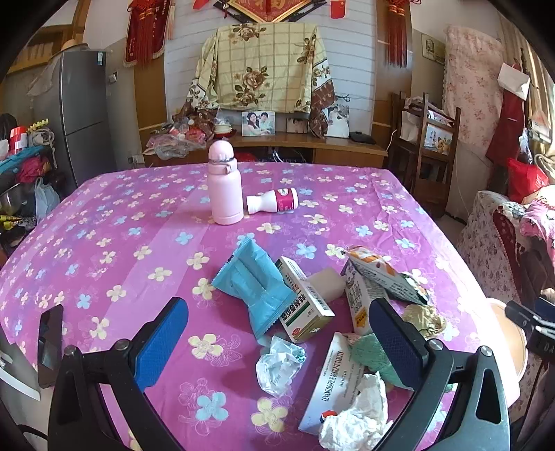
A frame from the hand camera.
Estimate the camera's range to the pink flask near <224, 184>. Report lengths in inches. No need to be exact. 15 inches
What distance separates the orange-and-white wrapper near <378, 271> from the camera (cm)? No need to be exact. 21 centimetres
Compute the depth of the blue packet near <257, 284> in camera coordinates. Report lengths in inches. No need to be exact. 10 inches
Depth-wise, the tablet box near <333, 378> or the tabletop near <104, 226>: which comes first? the tablet box
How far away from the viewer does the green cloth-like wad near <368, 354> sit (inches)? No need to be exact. 7 inches
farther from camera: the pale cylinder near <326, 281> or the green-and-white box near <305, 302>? the pale cylinder
